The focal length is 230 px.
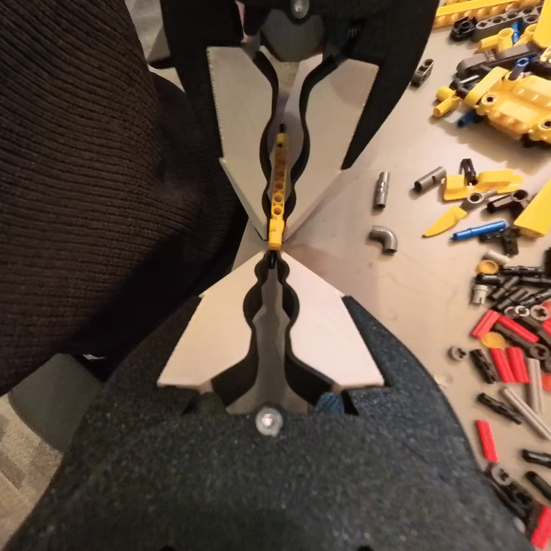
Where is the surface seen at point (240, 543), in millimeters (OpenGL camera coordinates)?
(-6, -43, -37)

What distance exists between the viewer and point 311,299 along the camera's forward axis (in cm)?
9.5

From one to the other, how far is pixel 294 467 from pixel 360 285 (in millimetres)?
117

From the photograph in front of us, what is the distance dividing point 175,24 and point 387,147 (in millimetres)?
143

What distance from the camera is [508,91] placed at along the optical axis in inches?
5.38

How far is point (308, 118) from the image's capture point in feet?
0.328

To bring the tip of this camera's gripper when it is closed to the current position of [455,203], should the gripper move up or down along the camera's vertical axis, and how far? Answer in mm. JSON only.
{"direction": "up", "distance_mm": 30}

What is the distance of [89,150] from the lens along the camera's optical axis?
0.147 metres

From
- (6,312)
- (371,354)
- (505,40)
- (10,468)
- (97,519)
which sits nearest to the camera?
(97,519)

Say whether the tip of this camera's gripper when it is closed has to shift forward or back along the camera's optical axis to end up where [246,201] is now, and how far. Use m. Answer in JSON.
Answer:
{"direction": "back", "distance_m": 0.018}

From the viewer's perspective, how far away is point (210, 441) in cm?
4.9

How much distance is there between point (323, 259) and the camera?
0.158 meters

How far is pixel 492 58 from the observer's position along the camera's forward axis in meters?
0.152

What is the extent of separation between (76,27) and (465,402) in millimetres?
289

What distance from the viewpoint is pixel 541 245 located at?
0.406 feet

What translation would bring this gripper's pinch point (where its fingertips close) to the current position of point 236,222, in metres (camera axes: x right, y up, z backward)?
(-0.041, 0.042, -0.092)

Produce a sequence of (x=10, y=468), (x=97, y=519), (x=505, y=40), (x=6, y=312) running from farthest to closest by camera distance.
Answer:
(x=10, y=468) > (x=505, y=40) > (x=6, y=312) > (x=97, y=519)

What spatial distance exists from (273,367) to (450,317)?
107mm

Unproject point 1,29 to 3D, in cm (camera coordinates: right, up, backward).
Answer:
(-12.8, 11.5, -10.8)

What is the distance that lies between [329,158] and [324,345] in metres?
0.089

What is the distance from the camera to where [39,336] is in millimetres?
140

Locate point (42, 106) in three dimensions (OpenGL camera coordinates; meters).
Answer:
(-0.126, 0.091, -0.125)

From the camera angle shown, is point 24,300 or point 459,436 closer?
point 459,436

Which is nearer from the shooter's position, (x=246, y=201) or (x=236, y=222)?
(x=246, y=201)

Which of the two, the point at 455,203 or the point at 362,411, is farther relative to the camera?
the point at 455,203

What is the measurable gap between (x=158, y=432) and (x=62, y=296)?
143 millimetres

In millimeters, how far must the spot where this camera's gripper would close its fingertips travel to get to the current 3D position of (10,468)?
1836
